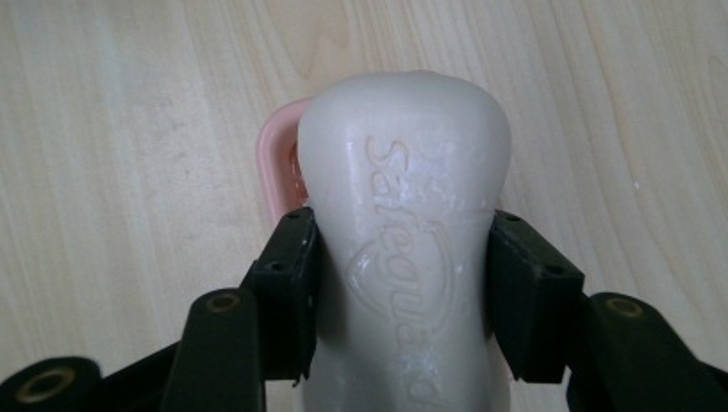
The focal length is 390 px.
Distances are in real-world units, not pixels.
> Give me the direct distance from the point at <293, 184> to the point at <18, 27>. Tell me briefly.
It comes to 17 cm.
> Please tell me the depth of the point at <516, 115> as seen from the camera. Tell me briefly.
The depth is 18 cm.
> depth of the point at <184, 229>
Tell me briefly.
Around 18 cm.
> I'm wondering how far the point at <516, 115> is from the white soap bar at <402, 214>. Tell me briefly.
Roughly 13 cm in a straight line.
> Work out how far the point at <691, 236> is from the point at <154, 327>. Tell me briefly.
It's about 24 cm.
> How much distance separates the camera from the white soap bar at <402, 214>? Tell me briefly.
Depth: 7 cm.
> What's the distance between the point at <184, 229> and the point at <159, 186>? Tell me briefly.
I get 2 cm.
